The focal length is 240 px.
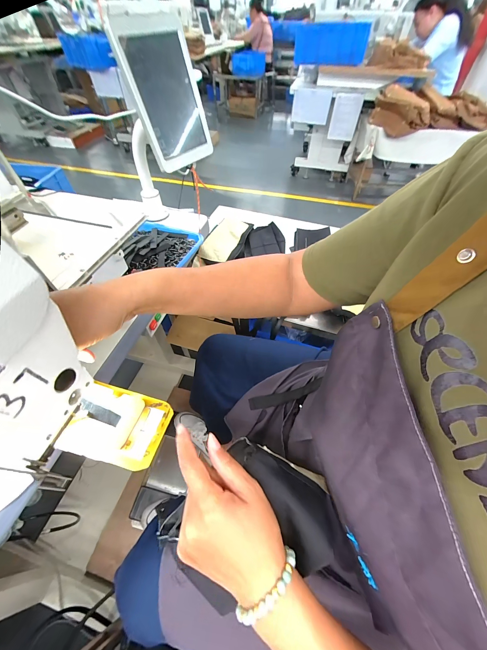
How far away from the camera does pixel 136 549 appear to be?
42.1 centimetres

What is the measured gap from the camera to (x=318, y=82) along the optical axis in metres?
2.041

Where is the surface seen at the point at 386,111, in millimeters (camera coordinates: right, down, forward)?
(1076, -1603, 1819)

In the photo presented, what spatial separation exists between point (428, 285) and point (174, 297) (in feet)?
0.795

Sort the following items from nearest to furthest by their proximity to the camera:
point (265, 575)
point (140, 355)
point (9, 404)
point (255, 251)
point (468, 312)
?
point (9, 404)
point (468, 312)
point (265, 575)
point (255, 251)
point (140, 355)

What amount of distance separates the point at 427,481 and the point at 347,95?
2.763 m

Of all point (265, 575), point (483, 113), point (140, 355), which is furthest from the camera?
point (483, 113)

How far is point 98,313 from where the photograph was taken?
0.237 m

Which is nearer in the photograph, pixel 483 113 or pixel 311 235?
pixel 311 235

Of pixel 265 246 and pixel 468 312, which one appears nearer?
pixel 468 312

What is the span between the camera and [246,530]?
0.196 meters

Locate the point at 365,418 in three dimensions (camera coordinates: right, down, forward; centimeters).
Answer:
(10.4, 8.0, 20.8)

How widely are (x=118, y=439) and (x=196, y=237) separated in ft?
1.776

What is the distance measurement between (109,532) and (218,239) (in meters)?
0.989

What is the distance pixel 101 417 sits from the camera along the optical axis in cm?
26.1

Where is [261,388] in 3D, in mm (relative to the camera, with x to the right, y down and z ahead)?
(37, 139, 532)

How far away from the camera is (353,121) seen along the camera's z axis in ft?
6.809

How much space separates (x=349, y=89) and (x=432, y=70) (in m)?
0.582

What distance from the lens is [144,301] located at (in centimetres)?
25.9

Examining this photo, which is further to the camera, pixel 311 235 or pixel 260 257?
pixel 311 235

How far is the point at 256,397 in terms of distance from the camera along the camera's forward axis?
532mm

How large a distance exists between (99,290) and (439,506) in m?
0.308

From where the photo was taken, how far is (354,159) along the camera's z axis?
2284 millimetres
